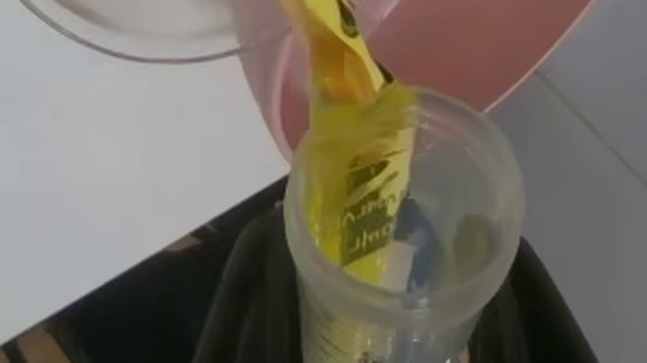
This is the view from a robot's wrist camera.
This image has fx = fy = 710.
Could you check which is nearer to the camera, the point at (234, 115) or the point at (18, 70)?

the point at (18, 70)

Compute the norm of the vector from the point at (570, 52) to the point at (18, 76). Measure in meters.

0.299 m

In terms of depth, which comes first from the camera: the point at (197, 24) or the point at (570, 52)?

the point at (197, 24)

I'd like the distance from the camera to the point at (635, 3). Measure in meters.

0.352 m

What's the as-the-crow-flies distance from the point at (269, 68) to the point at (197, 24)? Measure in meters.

0.084 m

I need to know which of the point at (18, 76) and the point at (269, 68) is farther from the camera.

the point at (18, 76)

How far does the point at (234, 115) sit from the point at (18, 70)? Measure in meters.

0.110 m

